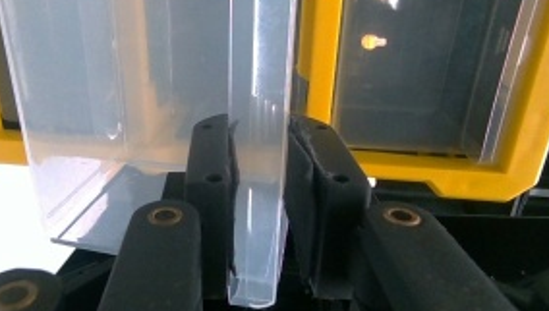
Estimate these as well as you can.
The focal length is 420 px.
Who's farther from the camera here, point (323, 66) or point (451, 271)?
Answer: point (323, 66)
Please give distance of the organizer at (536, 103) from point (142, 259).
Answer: 197 mm
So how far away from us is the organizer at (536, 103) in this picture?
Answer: 200 mm
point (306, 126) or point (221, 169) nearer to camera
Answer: point (221, 169)
